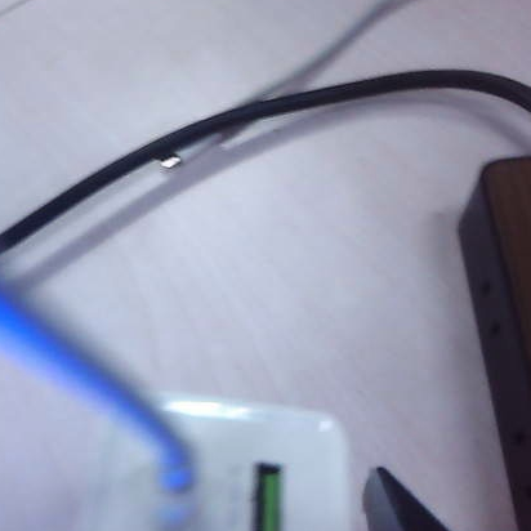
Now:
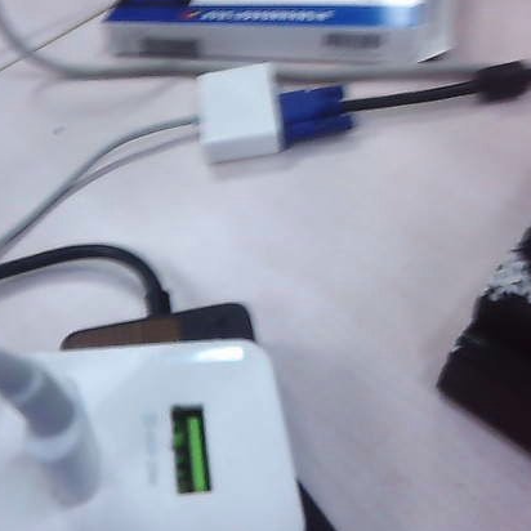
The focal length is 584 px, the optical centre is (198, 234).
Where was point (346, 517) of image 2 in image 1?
out of view
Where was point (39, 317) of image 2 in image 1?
[378, 151]
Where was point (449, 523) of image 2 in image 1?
out of view
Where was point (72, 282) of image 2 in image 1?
[413, 115]
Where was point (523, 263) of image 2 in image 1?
out of view
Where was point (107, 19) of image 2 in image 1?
out of view
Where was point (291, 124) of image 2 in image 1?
out of view
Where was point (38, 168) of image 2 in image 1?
out of view
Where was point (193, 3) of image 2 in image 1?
out of view
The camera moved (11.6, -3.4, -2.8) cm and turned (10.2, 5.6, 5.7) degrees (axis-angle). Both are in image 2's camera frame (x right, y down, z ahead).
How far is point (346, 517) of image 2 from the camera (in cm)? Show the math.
In image 1: out of view, so can't triangulate
Estimated depth ≈ 18.9 cm
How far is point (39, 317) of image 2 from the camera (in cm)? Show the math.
In image 1: (378, 151)
Lens distortion: small
With the camera's turn undone = (378, 151) rotated by (-10.2, -5.6, -5.7) degrees = (312, 242)
Disparity in x = 312 - 39 = 273 px
Pixels from centre = 312 - 198 = 114 px
Depth = (focal length · move right - pixels from centre · move ahead) / disparity = (584 · 11.6 - 114 · (-2.8)) / 273 = (6774.4 - (-319.2)) / 273 = 7093.6 / 273 = 26.0 cm
